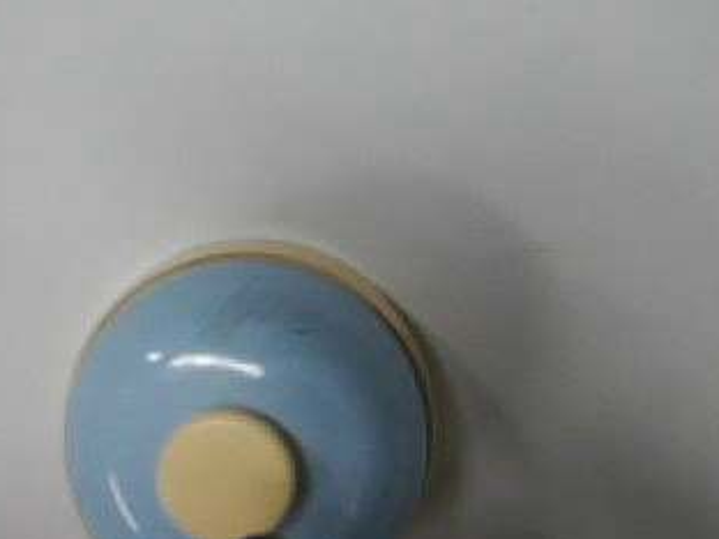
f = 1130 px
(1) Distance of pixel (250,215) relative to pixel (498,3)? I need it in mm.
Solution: 55 mm
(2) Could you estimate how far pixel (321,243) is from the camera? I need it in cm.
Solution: 20.2 cm
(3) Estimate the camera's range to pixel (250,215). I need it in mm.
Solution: 201 mm
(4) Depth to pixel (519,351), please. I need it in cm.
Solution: 20.3 cm
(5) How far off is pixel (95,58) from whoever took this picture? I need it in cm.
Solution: 19.9 cm
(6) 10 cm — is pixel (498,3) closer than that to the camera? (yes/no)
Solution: no
